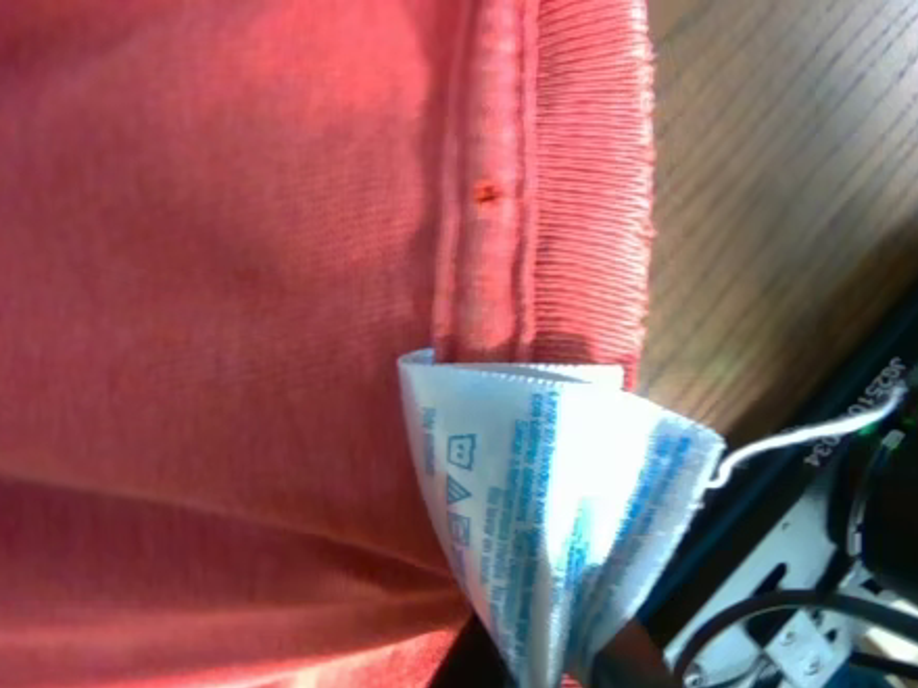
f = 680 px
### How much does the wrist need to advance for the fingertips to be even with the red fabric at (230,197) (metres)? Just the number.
0.064

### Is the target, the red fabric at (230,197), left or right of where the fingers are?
left

